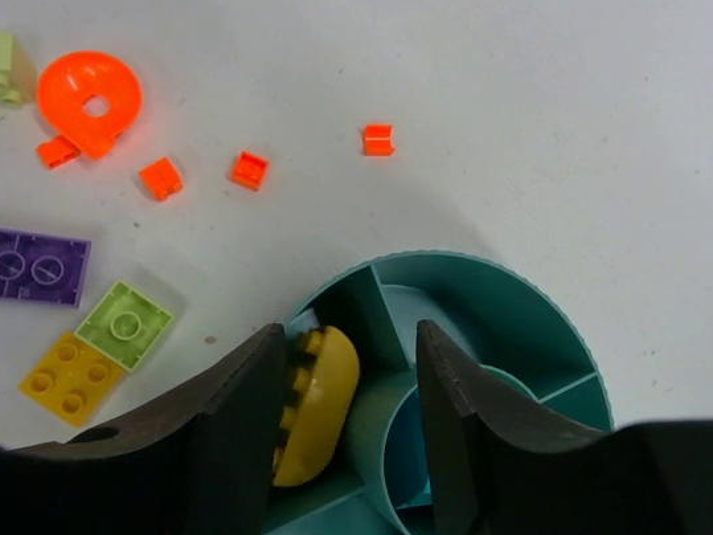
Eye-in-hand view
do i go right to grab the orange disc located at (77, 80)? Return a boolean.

false

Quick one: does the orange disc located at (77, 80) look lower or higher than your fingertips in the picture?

higher

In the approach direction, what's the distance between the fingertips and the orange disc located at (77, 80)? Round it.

about 0.16 m

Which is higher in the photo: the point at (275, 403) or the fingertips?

the fingertips

